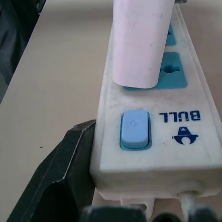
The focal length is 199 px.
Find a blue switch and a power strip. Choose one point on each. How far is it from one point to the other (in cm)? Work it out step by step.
Blue switch: at (134, 129), depth ≈ 7.9 cm
Power strip: at (159, 138), depth ≈ 7.9 cm
Offset across the image ≈ 1.1 cm
Depth offset = 7.9 − 7.9 = 0.0 cm
Straight-line distance = √(offset across the image² + depth offset²) = √(1.1² + 0.0²) = 1.1 cm
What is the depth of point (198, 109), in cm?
8.8
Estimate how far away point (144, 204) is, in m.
0.090
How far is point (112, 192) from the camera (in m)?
0.081
